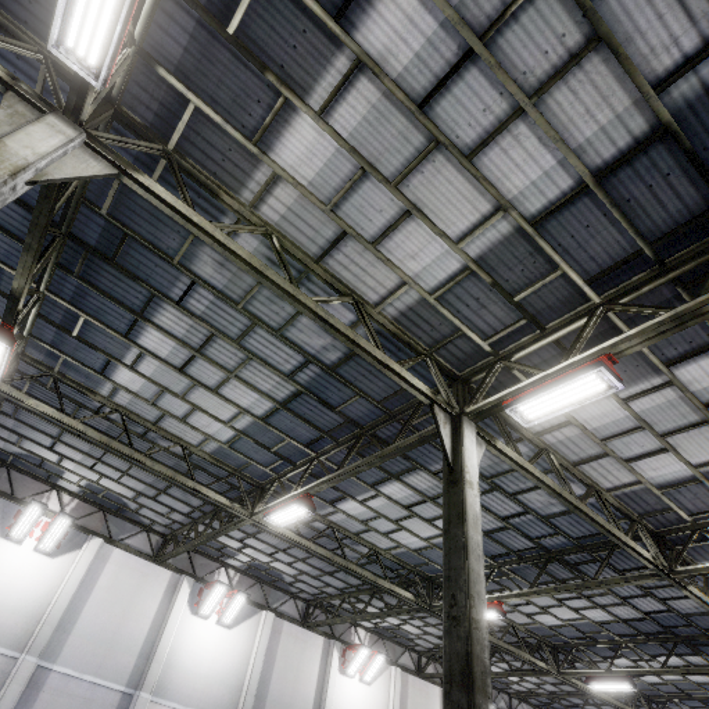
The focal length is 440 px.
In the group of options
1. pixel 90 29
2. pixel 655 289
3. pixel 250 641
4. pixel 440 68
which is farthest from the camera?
pixel 250 641

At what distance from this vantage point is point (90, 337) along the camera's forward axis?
32.7ft

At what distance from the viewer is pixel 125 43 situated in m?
5.53

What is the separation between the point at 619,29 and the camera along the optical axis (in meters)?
5.09

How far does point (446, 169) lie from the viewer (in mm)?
6360

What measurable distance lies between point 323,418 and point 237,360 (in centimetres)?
258

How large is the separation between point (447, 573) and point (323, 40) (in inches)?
286

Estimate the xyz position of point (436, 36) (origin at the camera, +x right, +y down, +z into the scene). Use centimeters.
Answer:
(94, -375, 530)

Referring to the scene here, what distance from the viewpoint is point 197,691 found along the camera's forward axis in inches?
642

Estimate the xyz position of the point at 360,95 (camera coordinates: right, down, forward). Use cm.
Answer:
(5, -340, 582)

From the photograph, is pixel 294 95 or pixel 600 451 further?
pixel 600 451

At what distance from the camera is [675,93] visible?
545 cm

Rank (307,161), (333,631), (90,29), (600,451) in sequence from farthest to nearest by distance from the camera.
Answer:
(333,631)
(600,451)
(307,161)
(90,29)

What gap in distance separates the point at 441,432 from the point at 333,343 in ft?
9.08

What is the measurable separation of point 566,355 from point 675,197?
8.37 ft

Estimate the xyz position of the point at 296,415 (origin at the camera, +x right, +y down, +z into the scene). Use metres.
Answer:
(-1.46, 1.50, 10.82)

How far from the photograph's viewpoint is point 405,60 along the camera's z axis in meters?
5.50

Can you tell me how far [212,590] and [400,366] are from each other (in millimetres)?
14820

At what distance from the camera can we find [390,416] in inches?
400

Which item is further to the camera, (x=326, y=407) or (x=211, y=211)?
(x=326, y=407)

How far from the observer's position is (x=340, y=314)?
8.47 metres

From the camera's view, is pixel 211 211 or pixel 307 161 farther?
pixel 211 211

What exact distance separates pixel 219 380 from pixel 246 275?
334 centimetres
